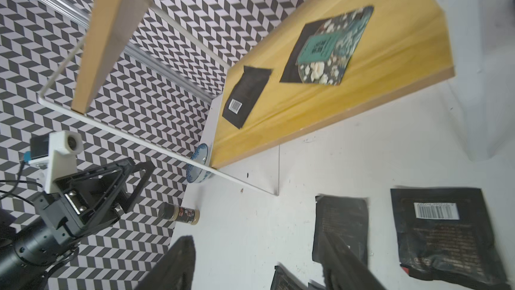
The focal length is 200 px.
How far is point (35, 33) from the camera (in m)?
0.565
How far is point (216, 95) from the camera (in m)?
0.860
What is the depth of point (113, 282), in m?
0.565
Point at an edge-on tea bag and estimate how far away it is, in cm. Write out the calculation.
Pixel: (246, 92)
Edge pixels: (231, 123), (258, 68)
Size in the image = sqrt((258 - 231)^2 + (123 - 68)^2) = 61 px
Actual size ≈ 8.3 cm
Distance from the camera = focal length * actual size / size in the image = 200 * 8.3 / 61 = 27.2 cm
